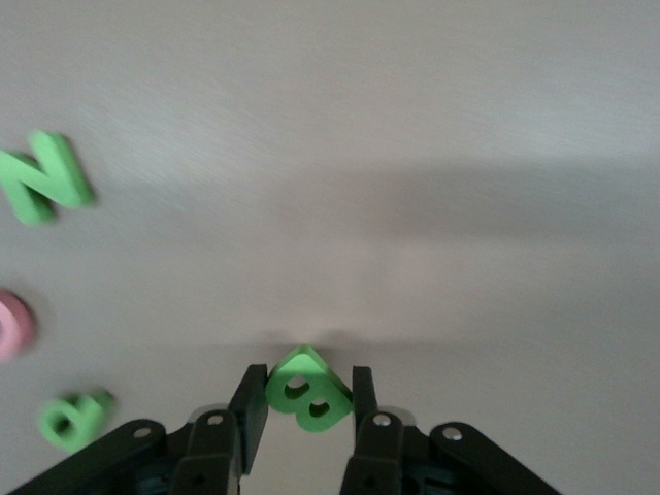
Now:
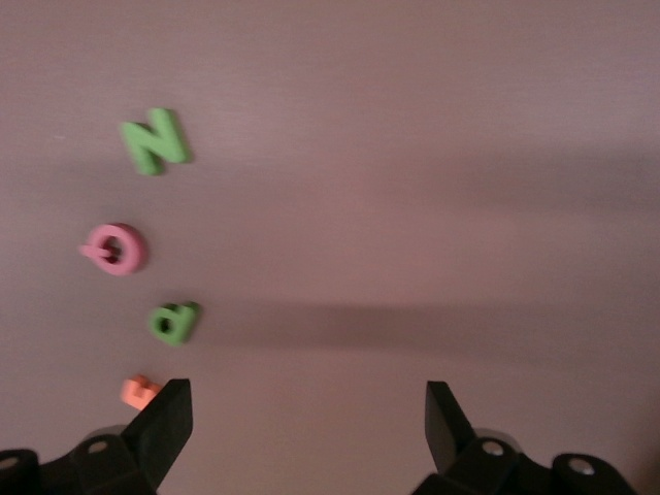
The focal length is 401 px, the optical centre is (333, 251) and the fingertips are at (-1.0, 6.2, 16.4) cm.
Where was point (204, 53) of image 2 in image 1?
[108, 59]
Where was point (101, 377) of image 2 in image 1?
out of view
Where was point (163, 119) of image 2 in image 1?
[51, 146]
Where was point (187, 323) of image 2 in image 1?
[93, 424]
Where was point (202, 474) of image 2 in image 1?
out of view
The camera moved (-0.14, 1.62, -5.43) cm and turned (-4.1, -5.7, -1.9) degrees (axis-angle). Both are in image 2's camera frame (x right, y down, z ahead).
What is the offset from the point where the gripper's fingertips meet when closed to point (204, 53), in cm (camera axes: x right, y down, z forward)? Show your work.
Same point in image 1: (108, 59)
Lens distortion: small
Corrected for the turn = (108, 59) rotated by (4.1, 5.7, 1.9) degrees = (157, 26)
Shift in x = 157 - 204 = -47 px
Pixels from centre = 157 - 333 = -176 px
Depth = (focal length * move right - pixels from centre * move ahead) / shift = (401 * (-0.14) - (-176) * (-5.43)) / (-47) = (-56.14 - 955.68) / (-47) = -1011.82 / (-47) = 21.5 cm
Right of the camera: about -7.0 cm
Down from the camera: about -10.8 cm
Offset = (right, down, depth) - fingertips = (-7.0, -10.8, 21.5) - (-1.0, 6.2, 16.4) = (-6.0, -17.0, 5.1) cm
Between the fingers? no
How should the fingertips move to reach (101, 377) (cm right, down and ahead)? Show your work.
Same point in image 1: out of view, so can't triangulate
Depth: about 28.4 cm
Right of the camera: about -16.6 cm
Down from the camera: about 9.0 cm
Offset = (right, down, depth) - fingertips = (-16.6, 9.0, 28.4) - (-1.0, 6.2, 16.4) = (-15.6, 2.8, 12.0) cm
Between the fingers? no
